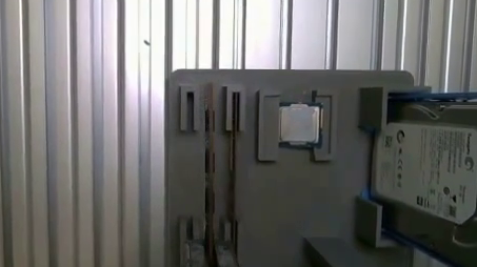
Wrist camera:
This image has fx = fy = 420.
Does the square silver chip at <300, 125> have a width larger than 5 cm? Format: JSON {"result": false}
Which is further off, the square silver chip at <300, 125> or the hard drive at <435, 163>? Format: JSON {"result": "square silver chip"}
